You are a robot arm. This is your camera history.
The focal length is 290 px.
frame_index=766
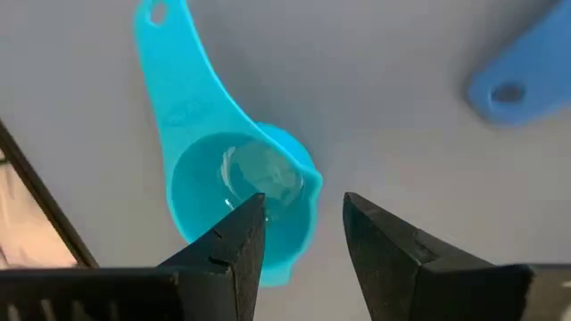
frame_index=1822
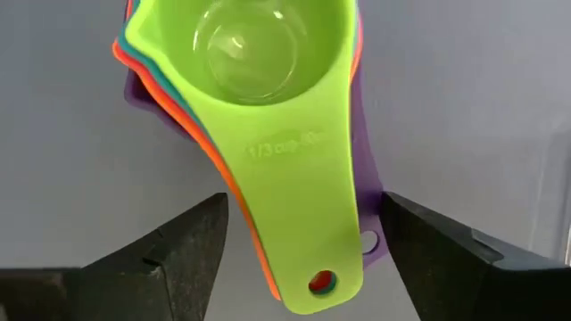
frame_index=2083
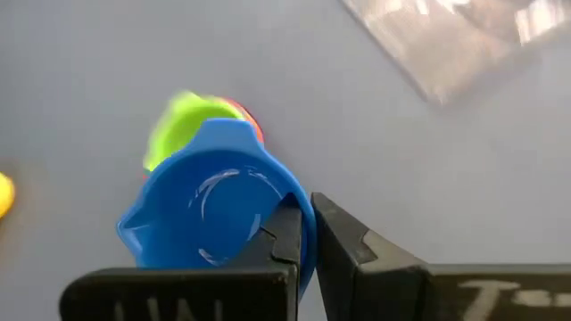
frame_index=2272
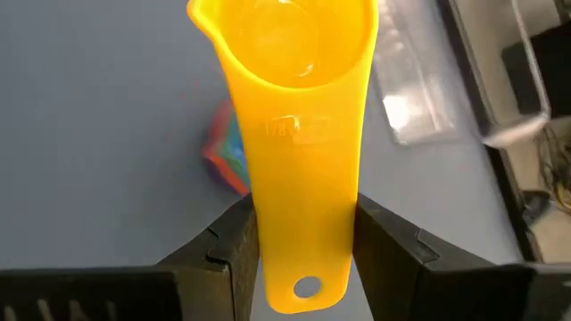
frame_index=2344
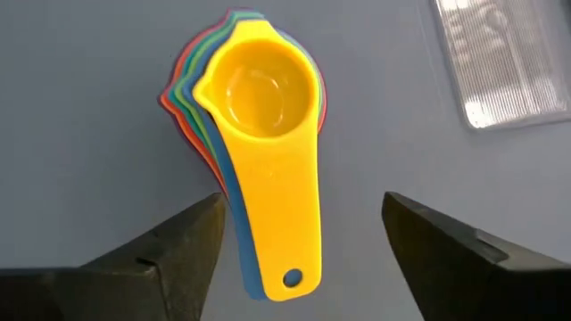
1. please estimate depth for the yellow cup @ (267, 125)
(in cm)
about 13.9 centimetres
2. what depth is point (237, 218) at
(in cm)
about 12.9 centimetres
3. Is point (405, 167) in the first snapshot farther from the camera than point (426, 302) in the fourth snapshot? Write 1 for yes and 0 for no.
1
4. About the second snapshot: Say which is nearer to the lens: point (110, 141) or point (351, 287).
point (351, 287)
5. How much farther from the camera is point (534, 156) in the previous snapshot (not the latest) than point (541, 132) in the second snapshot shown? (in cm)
28.7 centimetres
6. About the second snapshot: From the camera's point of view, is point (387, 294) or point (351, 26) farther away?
point (387, 294)
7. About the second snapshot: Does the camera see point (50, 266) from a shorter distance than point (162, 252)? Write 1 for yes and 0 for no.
0
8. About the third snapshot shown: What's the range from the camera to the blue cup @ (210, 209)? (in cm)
about 12.3 centimetres
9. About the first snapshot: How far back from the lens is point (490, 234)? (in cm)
about 14.8 centimetres
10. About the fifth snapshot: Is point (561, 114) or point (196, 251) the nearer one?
point (196, 251)
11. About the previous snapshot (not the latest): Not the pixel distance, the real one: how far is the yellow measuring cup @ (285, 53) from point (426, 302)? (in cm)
about 7.9 centimetres
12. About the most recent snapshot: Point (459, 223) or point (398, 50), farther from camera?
point (398, 50)
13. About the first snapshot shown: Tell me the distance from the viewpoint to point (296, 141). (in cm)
about 15.9 centimetres
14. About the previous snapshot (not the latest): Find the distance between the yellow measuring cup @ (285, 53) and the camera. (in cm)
about 9.5 centimetres
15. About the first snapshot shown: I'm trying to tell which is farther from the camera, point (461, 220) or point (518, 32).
point (461, 220)
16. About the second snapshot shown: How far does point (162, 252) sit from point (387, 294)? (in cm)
about 12.9 centimetres
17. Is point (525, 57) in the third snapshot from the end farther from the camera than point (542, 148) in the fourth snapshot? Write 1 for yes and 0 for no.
0
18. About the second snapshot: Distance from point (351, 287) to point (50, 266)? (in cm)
about 14.4 centimetres
